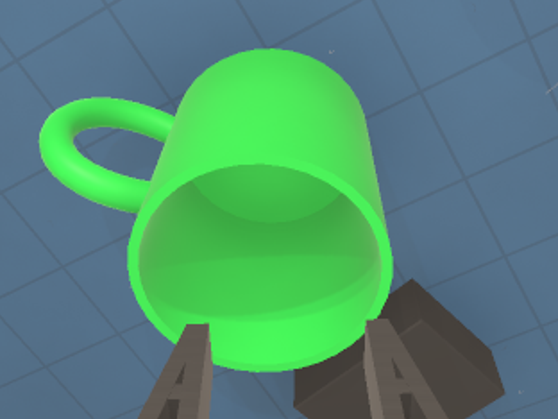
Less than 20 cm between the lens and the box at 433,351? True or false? false
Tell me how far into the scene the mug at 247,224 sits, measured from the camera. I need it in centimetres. 28 cm
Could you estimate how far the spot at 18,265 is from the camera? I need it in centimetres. 31 cm
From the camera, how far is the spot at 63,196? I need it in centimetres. 29 cm
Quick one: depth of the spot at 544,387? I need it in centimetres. 33 cm
